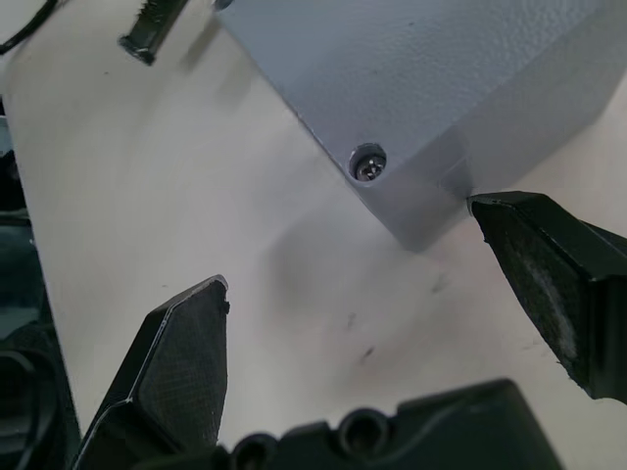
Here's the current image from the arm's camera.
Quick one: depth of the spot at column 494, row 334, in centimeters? about 10.2 cm
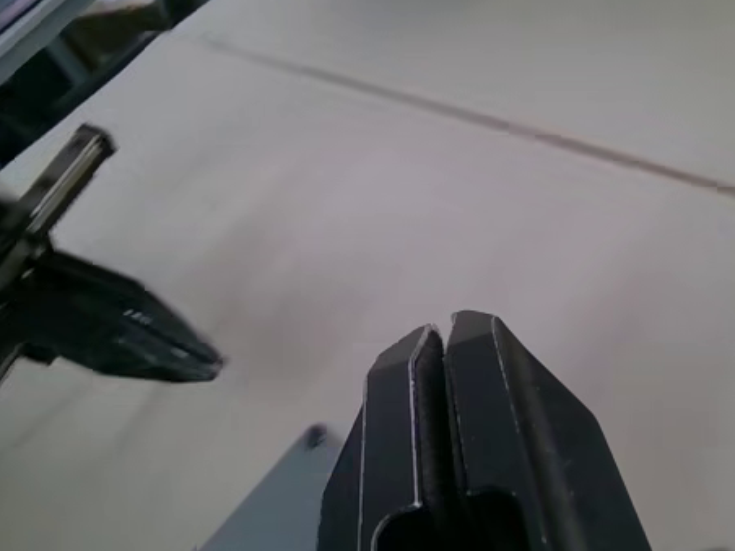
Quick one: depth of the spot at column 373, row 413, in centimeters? about 7.6 cm
